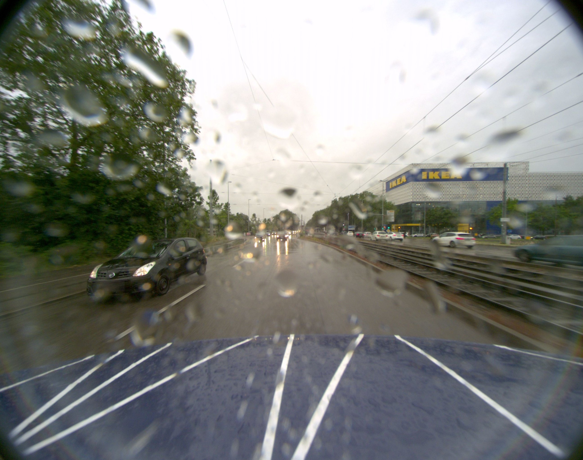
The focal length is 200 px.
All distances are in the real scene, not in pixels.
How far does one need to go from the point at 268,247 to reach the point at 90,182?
12912 millimetres

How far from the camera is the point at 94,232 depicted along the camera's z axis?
1047 centimetres

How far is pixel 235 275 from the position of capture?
308 inches

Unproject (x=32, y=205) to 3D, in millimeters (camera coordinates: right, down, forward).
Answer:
(-12111, -1261, 9542)

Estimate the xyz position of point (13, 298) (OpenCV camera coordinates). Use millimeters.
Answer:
(-7554, 1782, 5535)

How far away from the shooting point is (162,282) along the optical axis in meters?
5.23

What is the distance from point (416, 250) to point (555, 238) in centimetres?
8435

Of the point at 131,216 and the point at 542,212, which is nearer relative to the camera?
the point at 131,216

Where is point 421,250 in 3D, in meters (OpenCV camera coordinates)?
(11.19, 1.56, 17.72)

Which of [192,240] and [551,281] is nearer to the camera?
[551,281]

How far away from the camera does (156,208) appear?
13.0 meters

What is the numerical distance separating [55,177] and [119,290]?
12062 mm

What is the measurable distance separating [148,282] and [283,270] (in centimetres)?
465

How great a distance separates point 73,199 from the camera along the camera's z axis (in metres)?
10.3

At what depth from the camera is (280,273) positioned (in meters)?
7.92

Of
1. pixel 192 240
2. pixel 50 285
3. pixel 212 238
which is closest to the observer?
pixel 50 285

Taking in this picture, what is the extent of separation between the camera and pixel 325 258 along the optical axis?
1201cm

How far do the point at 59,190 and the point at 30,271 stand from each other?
4231mm

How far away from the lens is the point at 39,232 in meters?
10.9

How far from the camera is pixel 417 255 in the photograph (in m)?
15.6

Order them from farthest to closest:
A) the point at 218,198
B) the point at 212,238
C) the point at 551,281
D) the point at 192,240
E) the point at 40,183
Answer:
the point at 218,198, the point at 212,238, the point at 192,240, the point at 40,183, the point at 551,281

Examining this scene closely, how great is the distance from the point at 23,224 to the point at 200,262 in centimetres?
1095

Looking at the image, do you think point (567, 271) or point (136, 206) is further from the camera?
point (136, 206)
